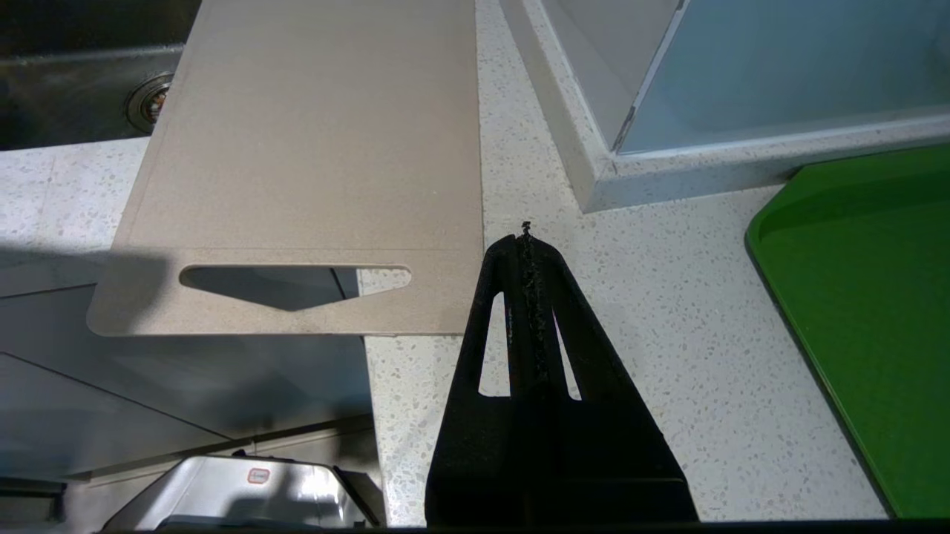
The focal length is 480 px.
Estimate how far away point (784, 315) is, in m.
0.334
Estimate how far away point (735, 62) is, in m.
0.277
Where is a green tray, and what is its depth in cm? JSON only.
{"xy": [849, 232], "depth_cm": 37.6}
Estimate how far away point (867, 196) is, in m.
0.376
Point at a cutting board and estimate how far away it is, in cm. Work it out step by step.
Location: (312, 171)
Edge pixels: (141, 167), (480, 166)
Size in the image = √((480 − 141)² + (167 − 166)²) = 339 px
True size ≈ 25.5 cm
Distance from the camera = focal length × true size / size in the image = 480 × 25.5 / 339 = 36.1 cm
